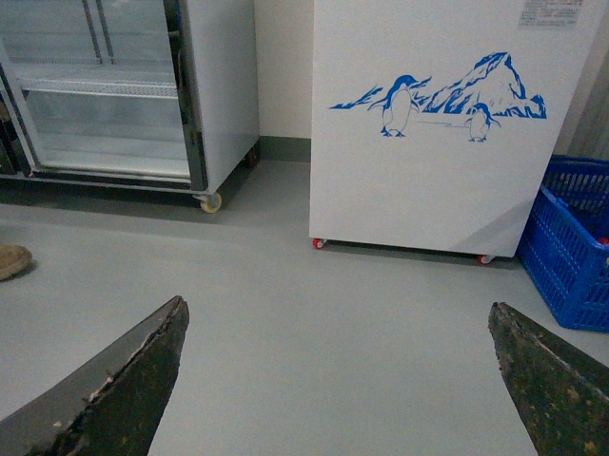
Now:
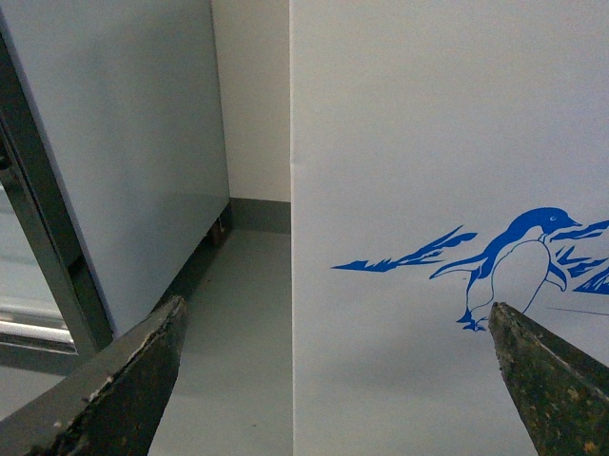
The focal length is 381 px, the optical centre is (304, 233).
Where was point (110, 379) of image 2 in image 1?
on the gripper
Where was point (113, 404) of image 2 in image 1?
on the gripper
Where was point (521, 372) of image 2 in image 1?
on the gripper
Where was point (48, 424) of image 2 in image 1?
on the gripper
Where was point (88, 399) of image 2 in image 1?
on the gripper
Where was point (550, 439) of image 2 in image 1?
on the gripper
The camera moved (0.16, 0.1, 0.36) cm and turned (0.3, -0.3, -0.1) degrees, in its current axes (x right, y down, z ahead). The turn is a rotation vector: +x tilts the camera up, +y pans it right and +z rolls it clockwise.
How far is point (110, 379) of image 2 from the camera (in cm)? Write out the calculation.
In image 1: it moves with the camera, so can't triangulate
Estimated depth ≈ 6.8 cm
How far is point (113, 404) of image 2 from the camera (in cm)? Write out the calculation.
In image 1: it moves with the camera, so can't triangulate
Estimated depth ≈ 6.7 cm
